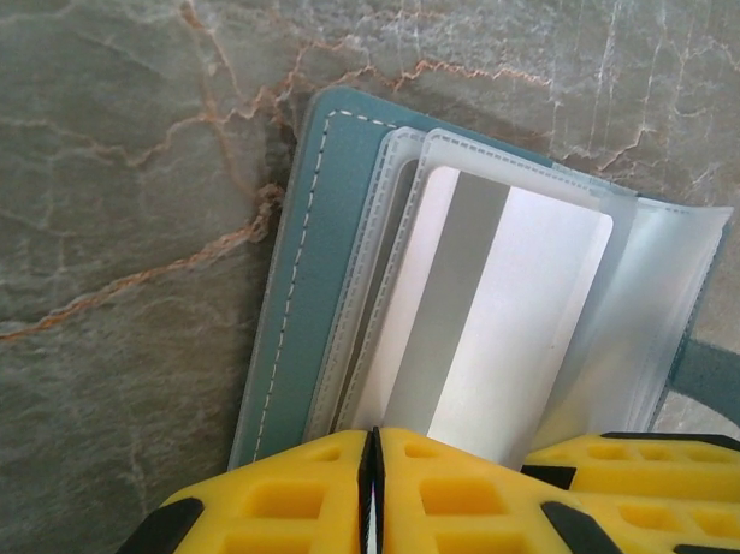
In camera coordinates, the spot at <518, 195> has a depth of 9.4 cm.
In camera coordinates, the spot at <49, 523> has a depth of 7.3 cm.
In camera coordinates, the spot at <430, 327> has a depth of 9.3 cm.
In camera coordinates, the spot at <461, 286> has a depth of 9.3 cm.
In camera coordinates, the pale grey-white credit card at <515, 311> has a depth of 10.3 cm.
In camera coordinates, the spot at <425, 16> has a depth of 8.3 cm.
